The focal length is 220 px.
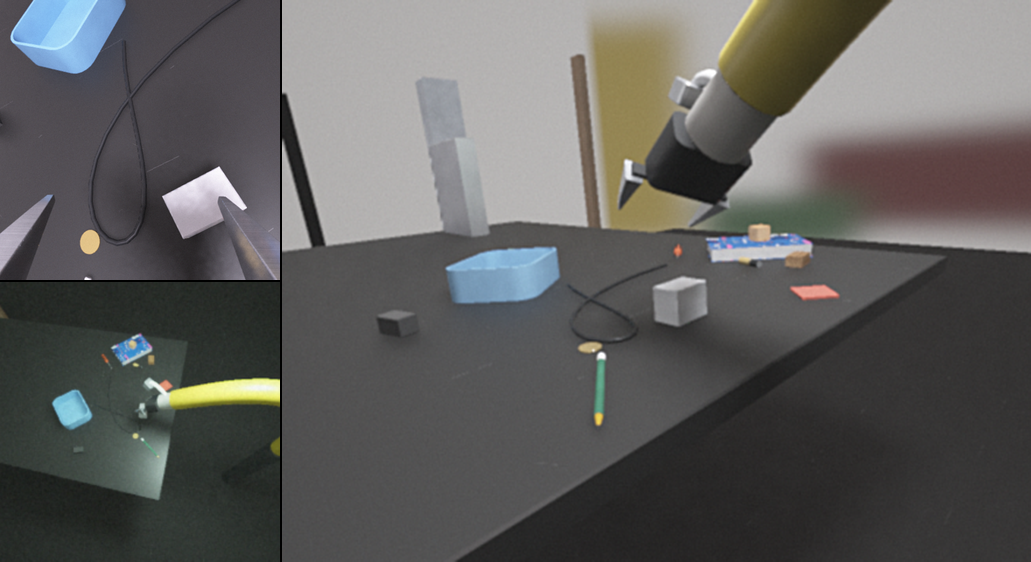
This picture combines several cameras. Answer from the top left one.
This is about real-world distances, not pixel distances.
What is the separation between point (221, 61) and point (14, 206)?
339 millimetres

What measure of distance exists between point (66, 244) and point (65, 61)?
25.7 cm

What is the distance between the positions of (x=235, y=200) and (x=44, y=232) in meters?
0.224

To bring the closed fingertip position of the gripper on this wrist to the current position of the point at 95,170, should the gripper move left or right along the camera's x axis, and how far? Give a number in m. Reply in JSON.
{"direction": "left", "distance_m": 0.054}

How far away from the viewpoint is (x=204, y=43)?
0.303 metres

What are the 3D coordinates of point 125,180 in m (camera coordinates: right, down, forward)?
(-0.018, 0.049, 0.264)

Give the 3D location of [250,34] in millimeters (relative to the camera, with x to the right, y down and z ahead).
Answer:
(141, -135, 287)

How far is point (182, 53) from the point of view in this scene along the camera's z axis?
308 millimetres

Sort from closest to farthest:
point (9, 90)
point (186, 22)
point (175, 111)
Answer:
point (175, 111), point (186, 22), point (9, 90)

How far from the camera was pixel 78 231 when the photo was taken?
258mm

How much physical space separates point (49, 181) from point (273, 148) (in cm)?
27.3

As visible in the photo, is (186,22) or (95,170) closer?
(95,170)

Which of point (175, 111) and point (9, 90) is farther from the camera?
point (9, 90)

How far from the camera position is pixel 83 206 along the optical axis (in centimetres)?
26.8

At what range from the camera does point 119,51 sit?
0.347 metres

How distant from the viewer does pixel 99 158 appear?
0.286m

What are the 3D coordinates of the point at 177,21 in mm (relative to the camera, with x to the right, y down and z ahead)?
(56, -179, 333)

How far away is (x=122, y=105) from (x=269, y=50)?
19.2cm

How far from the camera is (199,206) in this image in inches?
7.34

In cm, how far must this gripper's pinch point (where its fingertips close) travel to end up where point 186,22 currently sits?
30.1

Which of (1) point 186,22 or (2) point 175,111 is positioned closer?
(2) point 175,111

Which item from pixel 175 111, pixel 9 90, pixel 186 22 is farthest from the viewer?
pixel 9 90

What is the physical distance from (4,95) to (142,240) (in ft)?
1.155

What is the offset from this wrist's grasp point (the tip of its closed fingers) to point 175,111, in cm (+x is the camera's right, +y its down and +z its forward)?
(4.6, -6.7, 16.1)

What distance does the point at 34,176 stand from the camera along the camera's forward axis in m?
0.307

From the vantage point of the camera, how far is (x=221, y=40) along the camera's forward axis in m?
0.297
